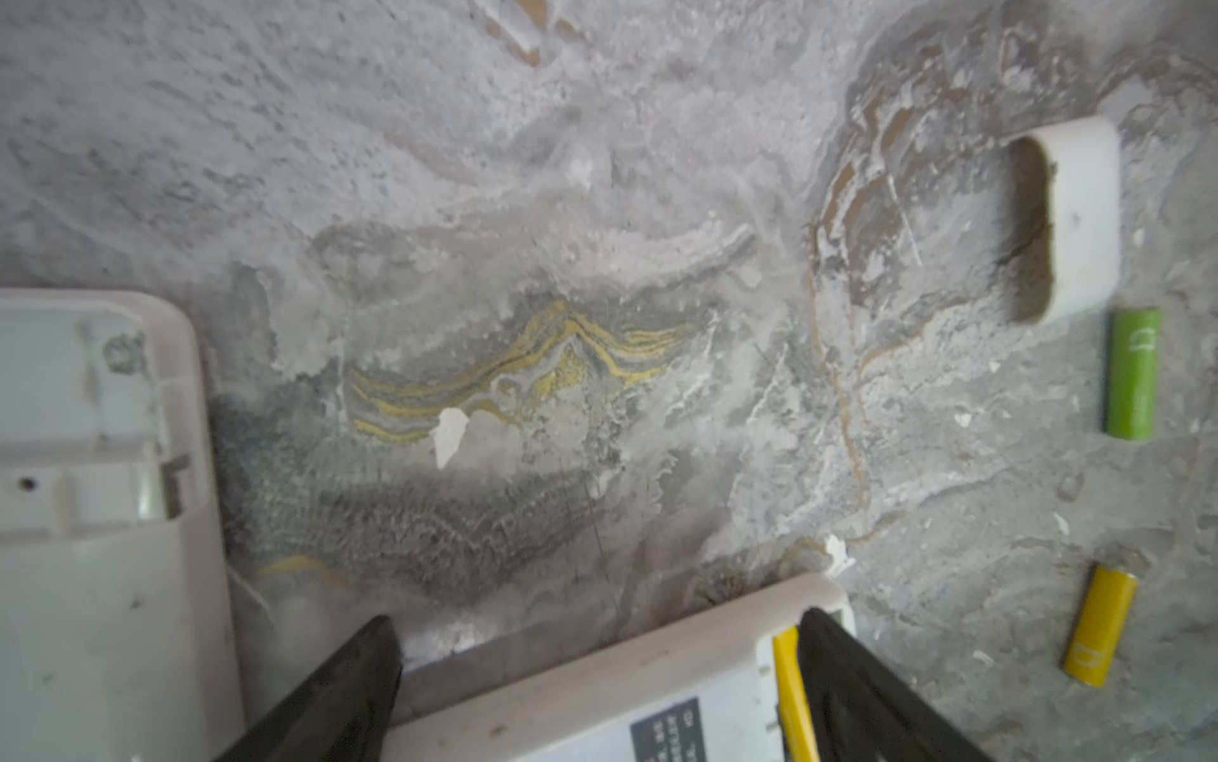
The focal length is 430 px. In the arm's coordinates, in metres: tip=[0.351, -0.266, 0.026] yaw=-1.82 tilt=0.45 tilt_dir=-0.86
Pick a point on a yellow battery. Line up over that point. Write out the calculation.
Yellow battery: pixel (1101, 596)
Where the gripper would land: (575, 600)
Offset right in the image: about 0.204 m
Offset up in the image: about -0.028 m
Image right, in the arm's axes = (cos(yaw), sin(yaw)) = (cos(-1.82), sin(-1.82)) = (-0.247, -0.969)
Image up, in the arm's axes = (-sin(yaw), cos(yaw)) = (0.969, -0.247)
Move = offset right * image right + offset up * image up = 0.204 * (-0.247, -0.969) + (-0.028) * (0.969, -0.247) = (-0.078, -0.191) m
Goal = tip + move = (0.351, -0.266) + (-0.078, -0.191) = (0.273, -0.457) m
Distance to move = sqrt((-0.078)^2 + (-0.191)^2) = 0.206 m
Lined up to begin with (within 0.02 m)? 0.206 >= 0.02, so no
